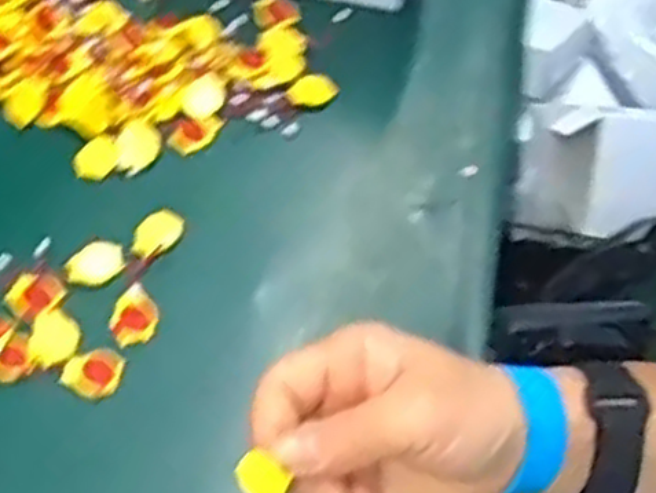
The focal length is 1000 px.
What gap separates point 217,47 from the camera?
1.855 feet

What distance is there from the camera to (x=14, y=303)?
1.575 ft

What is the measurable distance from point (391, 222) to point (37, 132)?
0.195m

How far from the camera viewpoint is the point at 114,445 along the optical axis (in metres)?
0.447

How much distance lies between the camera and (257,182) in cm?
52.9

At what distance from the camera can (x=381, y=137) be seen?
0.557m

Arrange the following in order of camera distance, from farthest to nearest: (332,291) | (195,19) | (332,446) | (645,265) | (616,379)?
(645,265)
(195,19)
(332,291)
(616,379)
(332,446)

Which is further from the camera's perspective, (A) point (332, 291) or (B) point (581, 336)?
(A) point (332, 291)

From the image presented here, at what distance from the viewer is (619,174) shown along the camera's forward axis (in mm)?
706

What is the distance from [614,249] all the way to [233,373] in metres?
0.321

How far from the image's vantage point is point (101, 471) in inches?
17.38

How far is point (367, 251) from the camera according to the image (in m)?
0.506

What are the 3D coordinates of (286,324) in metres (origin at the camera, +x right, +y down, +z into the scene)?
(-0.020, 0.038, 0.487)

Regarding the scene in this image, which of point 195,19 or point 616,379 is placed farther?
point 195,19

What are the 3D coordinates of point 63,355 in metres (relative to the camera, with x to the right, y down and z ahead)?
(-0.122, 0.051, 0.466)

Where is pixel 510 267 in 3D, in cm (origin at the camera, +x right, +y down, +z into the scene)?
(13.8, 1.6, 74.6)

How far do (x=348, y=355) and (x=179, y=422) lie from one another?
10.4cm

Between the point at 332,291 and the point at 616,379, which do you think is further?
the point at 332,291

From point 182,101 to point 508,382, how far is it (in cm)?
25.5

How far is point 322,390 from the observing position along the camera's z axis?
39.3 cm

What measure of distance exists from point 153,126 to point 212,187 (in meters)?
0.050

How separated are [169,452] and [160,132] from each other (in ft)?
0.588

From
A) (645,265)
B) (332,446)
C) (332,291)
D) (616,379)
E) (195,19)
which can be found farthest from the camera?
(645,265)
